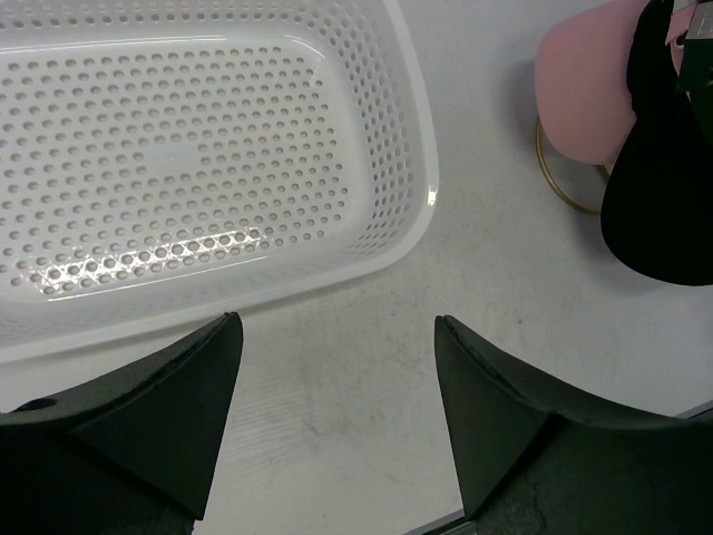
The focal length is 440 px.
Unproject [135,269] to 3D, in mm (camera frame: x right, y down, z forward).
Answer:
(-163, -2, 325)

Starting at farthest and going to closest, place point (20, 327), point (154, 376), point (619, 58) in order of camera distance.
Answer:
point (619, 58) → point (20, 327) → point (154, 376)

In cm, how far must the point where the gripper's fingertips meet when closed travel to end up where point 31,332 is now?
21.5

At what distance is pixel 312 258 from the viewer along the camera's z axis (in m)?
0.36

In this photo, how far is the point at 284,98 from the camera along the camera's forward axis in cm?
36.9

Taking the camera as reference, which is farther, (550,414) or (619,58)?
(619,58)

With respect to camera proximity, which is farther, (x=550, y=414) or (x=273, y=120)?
(x=273, y=120)

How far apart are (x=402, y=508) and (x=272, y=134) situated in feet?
1.12

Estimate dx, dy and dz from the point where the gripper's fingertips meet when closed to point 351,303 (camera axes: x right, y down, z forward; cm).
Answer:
(0.3, 1.0, 22.9)

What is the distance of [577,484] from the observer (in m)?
0.06

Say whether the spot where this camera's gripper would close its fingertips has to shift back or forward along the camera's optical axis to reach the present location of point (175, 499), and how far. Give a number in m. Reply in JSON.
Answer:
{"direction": "back", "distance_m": 0.054}

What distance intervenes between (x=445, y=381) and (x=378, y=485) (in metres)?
0.29

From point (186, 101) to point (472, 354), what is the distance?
1.062 feet

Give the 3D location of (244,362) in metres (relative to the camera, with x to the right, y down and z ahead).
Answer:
(-0.087, 0.072, 0.348)

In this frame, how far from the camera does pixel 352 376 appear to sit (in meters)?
0.38

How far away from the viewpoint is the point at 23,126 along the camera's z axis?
1.006 ft

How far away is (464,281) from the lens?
41.5 centimetres

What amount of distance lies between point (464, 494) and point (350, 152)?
1.033 feet

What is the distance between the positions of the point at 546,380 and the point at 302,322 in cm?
28.7

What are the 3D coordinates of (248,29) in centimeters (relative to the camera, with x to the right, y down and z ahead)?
(-8.6, -19.8, 35.4)

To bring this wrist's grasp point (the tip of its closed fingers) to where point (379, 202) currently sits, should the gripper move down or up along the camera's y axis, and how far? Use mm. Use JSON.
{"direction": "up", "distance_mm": 75}

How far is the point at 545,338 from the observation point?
17.35 inches

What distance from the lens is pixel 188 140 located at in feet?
1.12

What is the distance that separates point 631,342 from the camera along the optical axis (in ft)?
1.56

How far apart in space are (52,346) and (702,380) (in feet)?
2.10

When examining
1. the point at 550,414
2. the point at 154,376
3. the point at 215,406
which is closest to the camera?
the point at 550,414
